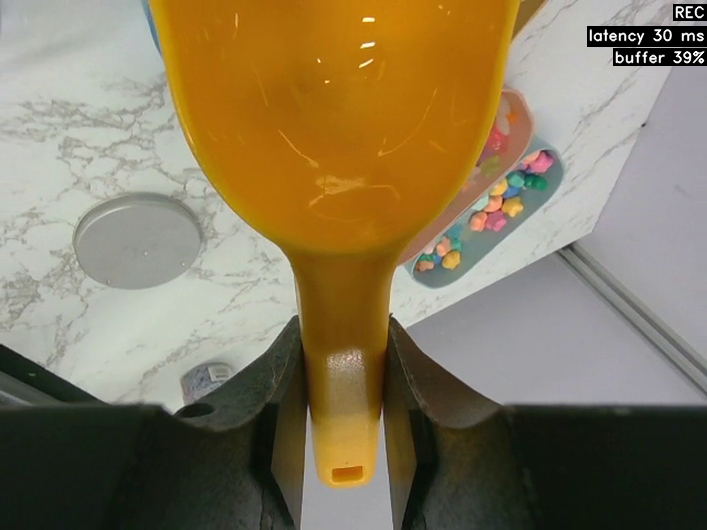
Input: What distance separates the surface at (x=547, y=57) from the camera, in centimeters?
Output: 37.8
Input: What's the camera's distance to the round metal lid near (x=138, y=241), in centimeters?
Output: 31.1
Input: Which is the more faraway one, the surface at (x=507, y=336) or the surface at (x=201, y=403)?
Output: surface at (x=507, y=336)
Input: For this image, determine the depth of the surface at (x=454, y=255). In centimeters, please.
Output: 49.7
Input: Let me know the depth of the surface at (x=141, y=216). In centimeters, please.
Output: 29.9
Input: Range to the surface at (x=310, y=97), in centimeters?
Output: 7.8
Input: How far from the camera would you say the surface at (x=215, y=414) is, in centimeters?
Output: 6.8
